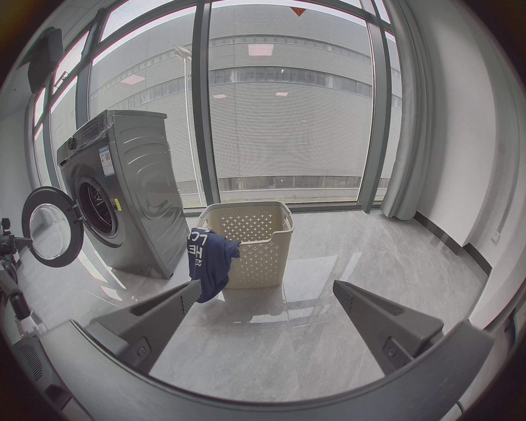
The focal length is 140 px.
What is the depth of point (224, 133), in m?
1.042
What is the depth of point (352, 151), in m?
1.160
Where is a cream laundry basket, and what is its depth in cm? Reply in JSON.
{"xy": [263, 230], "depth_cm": 76.4}
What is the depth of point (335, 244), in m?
0.915
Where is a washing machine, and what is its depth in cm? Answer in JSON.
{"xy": [142, 191], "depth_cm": 50.6}
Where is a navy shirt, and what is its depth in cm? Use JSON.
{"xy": [207, 260], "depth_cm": 45.0}
